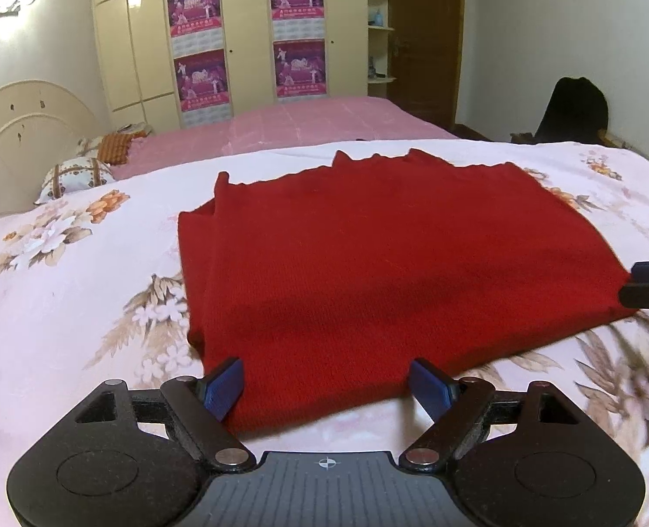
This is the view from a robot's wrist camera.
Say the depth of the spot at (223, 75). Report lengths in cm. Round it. Estimated at 212 centimetres.
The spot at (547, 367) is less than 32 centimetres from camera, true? yes
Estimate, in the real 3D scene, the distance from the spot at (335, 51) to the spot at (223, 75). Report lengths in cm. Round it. approx 89 centimetres
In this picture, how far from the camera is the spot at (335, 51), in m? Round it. It's roughly 2.20 metres from the lens.
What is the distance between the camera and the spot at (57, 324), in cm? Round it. 20 centimetres from the camera.
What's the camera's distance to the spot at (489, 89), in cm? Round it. The camera is 267 centimetres from the spot at (489, 89).
